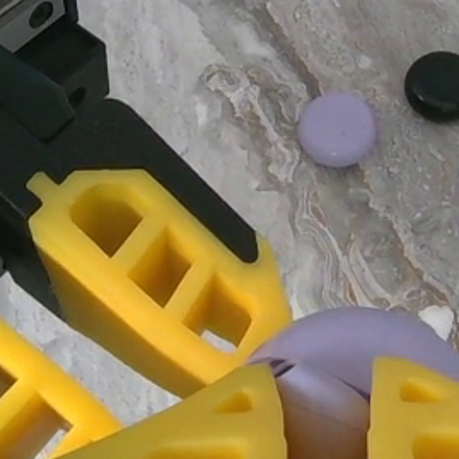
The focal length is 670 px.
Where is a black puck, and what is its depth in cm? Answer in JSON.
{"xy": [442, 86], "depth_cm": 42.7}
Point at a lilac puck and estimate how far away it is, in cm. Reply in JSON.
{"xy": [336, 127], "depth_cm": 41.8}
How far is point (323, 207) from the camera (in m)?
0.413
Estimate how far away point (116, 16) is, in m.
0.484
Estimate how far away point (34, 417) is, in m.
0.097
